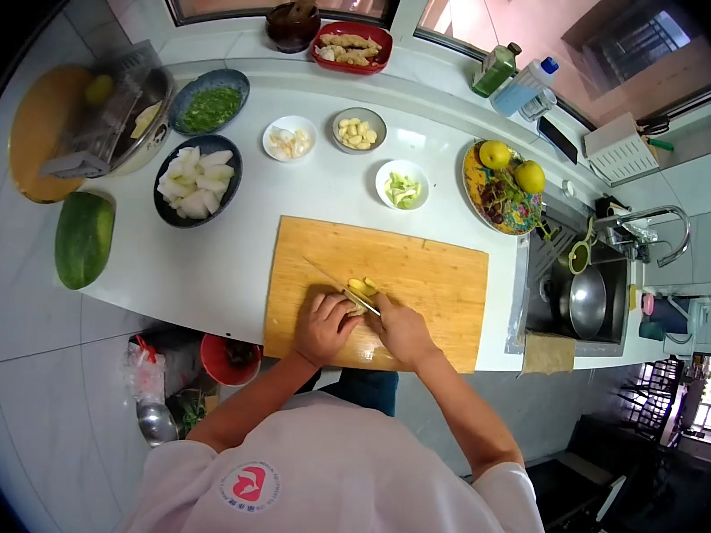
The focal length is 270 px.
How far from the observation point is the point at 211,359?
3.601ft

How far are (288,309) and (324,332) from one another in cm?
10.1

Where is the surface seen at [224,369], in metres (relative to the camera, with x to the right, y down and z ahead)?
(-0.668, 0.514, 1.204)

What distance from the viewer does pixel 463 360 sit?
1.752 feet

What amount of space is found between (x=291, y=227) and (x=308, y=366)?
0.847ft

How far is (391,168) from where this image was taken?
0.561 meters

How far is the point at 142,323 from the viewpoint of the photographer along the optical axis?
916 mm

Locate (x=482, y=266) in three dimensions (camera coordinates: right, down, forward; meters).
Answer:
(0.283, -0.003, 0.564)

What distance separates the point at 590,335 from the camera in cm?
74.0

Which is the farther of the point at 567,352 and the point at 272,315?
the point at 567,352

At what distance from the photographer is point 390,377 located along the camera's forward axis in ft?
2.547

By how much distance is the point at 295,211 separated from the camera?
537 mm

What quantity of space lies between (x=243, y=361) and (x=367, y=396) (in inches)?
36.50

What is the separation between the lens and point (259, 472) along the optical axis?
0.166m

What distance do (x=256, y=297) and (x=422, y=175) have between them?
422 mm

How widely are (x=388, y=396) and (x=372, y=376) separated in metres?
0.089

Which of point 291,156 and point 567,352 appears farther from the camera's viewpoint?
point 567,352

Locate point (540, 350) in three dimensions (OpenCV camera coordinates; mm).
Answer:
(518, 229, 608)

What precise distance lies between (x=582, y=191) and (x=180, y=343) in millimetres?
1650

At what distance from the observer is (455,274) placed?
551 millimetres
